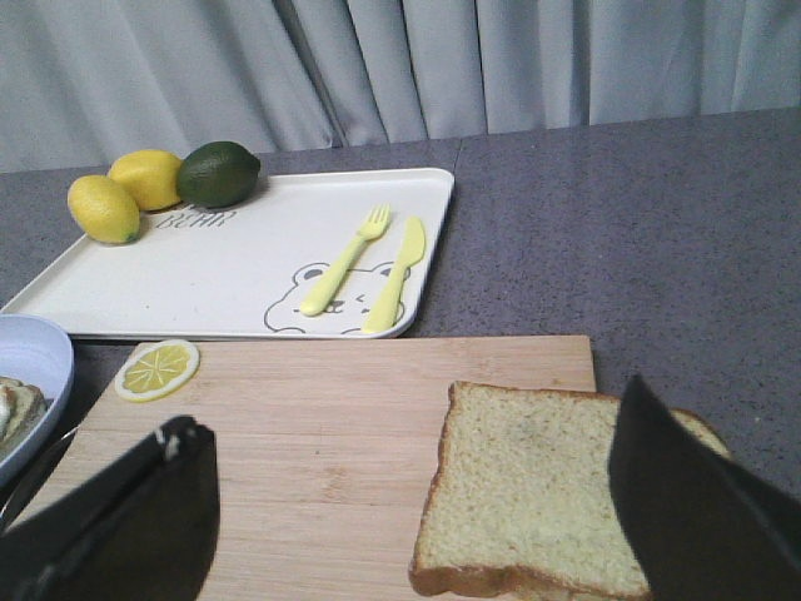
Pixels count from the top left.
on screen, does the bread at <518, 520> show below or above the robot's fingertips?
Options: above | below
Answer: below
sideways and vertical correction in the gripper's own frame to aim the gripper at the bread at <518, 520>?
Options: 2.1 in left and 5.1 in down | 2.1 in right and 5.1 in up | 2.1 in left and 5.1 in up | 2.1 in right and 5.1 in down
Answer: 2.1 in right and 5.1 in down
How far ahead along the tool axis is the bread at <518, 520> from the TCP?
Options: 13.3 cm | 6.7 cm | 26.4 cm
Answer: 13.3 cm
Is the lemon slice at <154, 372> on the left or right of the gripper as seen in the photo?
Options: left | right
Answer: left
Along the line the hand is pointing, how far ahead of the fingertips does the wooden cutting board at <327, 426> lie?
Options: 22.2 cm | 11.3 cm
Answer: 22.2 cm
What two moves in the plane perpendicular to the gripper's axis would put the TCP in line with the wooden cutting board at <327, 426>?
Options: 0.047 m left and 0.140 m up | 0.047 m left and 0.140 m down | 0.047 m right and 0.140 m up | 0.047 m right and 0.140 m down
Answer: 0.047 m left and 0.140 m down
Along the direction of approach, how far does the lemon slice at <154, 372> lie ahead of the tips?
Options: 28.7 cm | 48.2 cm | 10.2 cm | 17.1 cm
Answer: 28.7 cm
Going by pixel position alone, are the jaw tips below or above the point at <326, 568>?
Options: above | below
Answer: above
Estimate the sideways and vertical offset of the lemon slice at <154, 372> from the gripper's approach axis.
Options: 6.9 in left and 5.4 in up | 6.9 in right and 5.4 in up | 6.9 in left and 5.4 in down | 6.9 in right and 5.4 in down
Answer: 6.9 in left and 5.4 in down
